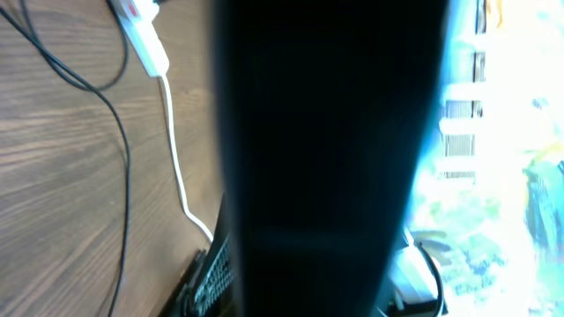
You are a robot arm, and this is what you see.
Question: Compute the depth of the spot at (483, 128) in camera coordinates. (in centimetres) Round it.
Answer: 96 cm

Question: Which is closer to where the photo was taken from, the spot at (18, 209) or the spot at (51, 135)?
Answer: the spot at (18, 209)

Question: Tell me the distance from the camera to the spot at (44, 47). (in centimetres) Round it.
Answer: 34 cm

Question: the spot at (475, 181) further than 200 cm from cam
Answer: no

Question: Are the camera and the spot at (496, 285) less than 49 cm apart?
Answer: no

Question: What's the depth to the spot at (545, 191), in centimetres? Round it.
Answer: 101 cm

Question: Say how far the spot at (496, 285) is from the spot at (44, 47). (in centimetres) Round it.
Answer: 153 cm

